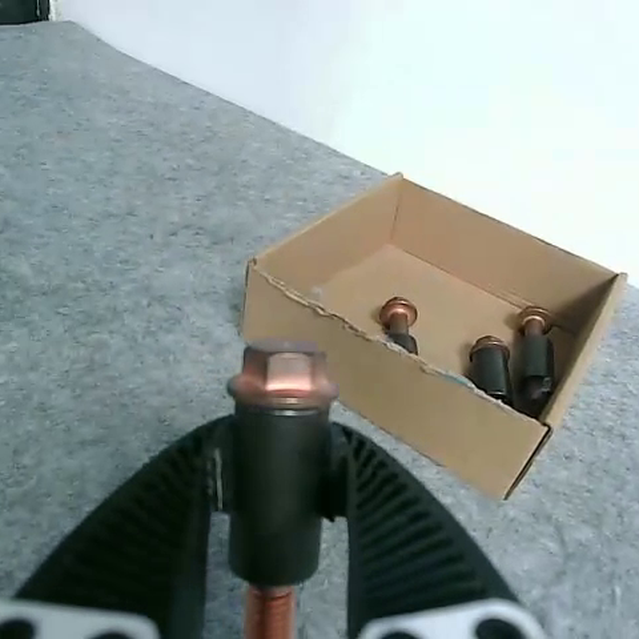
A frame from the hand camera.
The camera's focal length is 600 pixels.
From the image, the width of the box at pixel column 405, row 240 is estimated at 0.15 m.
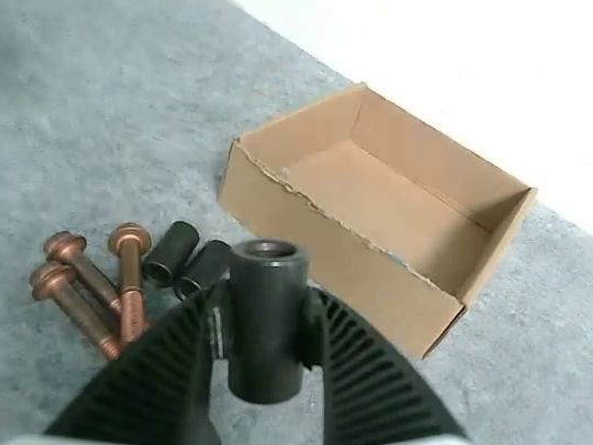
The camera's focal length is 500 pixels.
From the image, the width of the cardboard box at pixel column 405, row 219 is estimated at 0.15 m.
